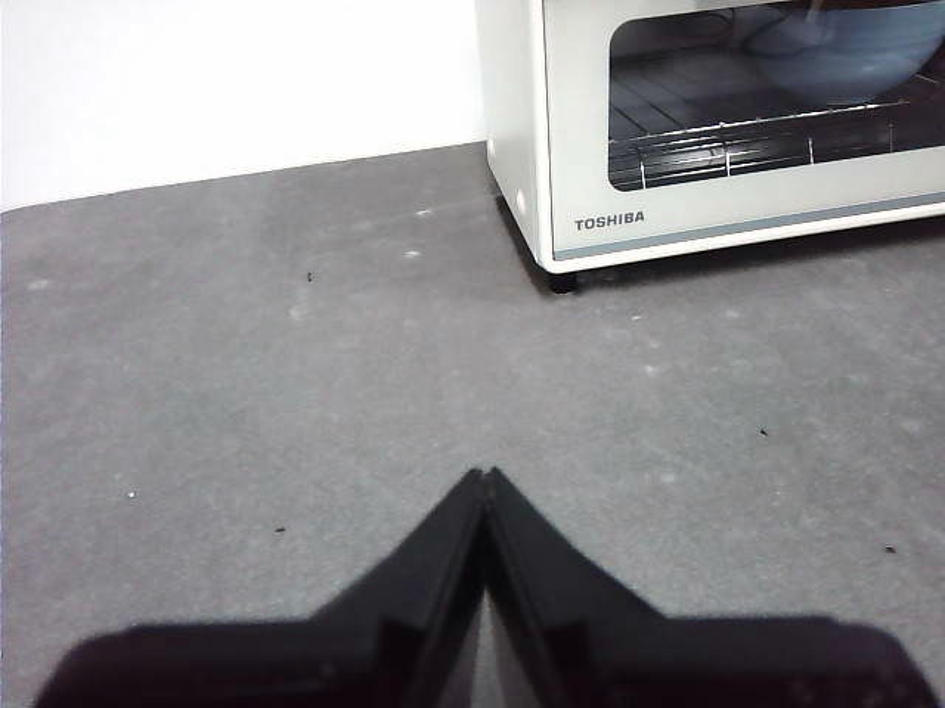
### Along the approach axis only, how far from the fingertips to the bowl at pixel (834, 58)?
About 29 centimetres.

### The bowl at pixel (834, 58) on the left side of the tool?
No.

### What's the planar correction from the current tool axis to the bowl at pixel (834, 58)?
Right: 19 centimetres / up: 9 centimetres.

